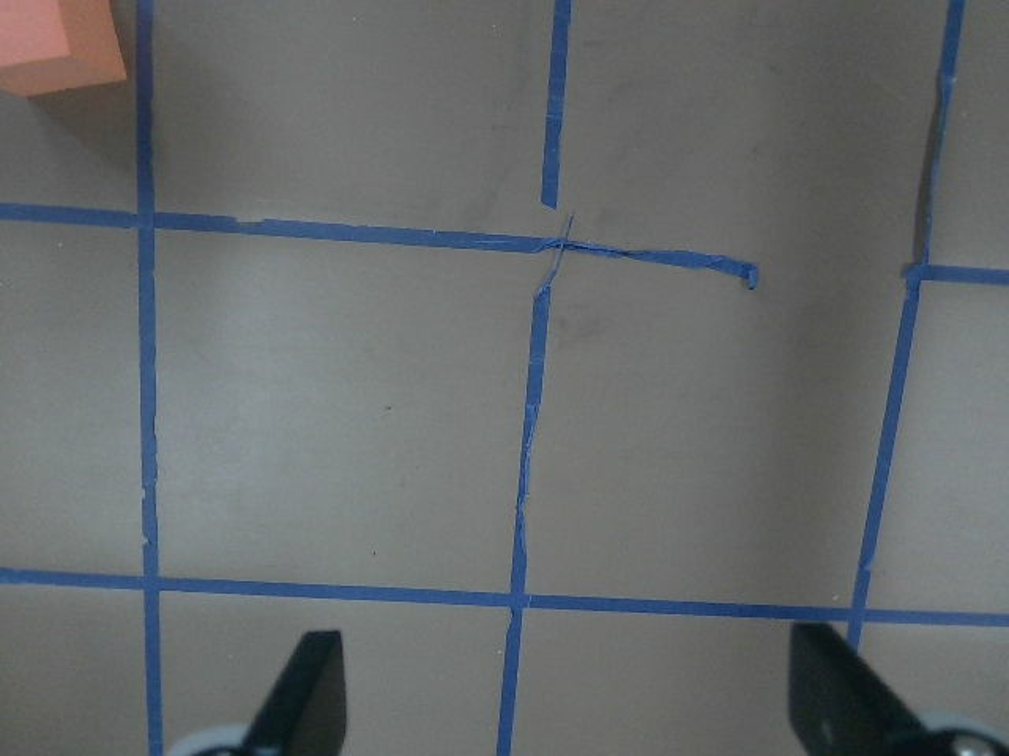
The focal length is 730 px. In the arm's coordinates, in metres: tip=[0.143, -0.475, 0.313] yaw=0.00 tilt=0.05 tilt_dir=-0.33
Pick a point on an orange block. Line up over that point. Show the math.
Orange block: pixel (57, 43)
Spot straight below the gripper: (509, 411)
Error right in the picture ≈ -0.229 m
Error up in the picture ≈ 0.210 m
Picture right, in the arm's axes = (cos(yaw), sin(yaw)) = (cos(0.00), sin(0.00)) = (1.000, 0.000)
Picture up, in the arm's axes = (-sin(yaw), cos(yaw)) = (0.000, 1.000)
Move = error right · picture right + error up · picture up = -0.229 · (1.000, 0.000) + 0.210 · (0.000, 1.000) = (-0.229, 0.210) m
Target = tip + move = (0.143, -0.475) + (-0.229, 0.210) = (-0.086, -0.265) m
Distance to move = √((-0.229)² + 0.210²) = 0.311 m
Lined up before moving (within 0.02 m)? 0.311 ≥ 0.02, so no
